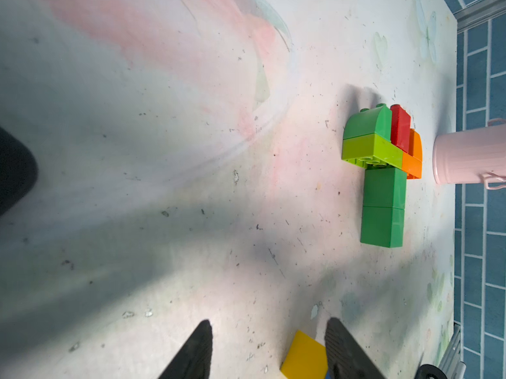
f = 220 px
What lateral offset separates the yellow brick seen at (x=304, y=357) from the gripper's fingertips? A rough figure will do.
=> Right 0.03 m.
In the wrist-mounted camera's picture, how far above or below the tool's aim does the yellow brick seen at (x=304, y=357) appear? A rough figure will do.
=> Down 0.09 m.
How far ahead, along the approach direction, is the yellow brick seen at (x=304, y=357) from the gripper fingers? A rough figure will do.
=> 0.04 m.
